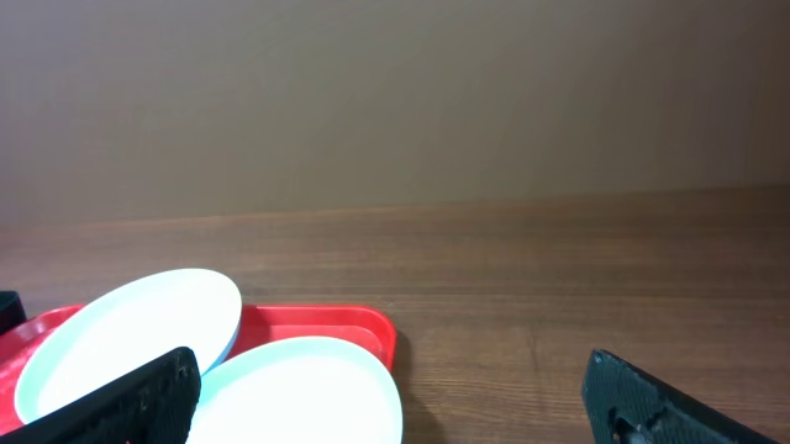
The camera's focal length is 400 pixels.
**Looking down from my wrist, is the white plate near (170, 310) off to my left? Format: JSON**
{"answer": true}

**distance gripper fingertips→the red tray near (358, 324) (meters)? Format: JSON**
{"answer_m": 0.298}

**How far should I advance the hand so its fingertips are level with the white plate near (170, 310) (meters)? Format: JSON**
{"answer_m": 0.268}

